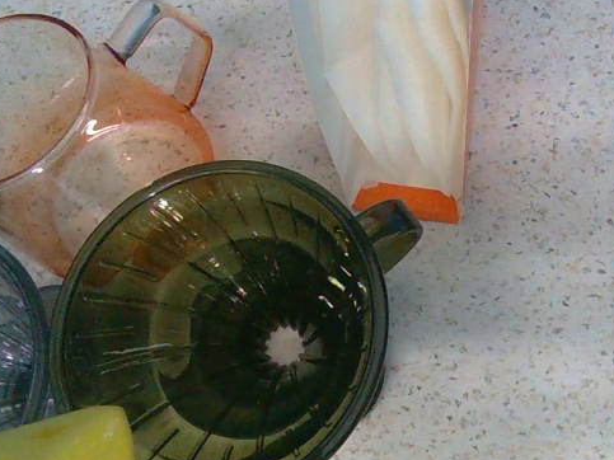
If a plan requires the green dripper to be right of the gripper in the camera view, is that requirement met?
No

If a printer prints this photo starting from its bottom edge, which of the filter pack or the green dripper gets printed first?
The green dripper

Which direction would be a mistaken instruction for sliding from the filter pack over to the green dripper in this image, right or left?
Right

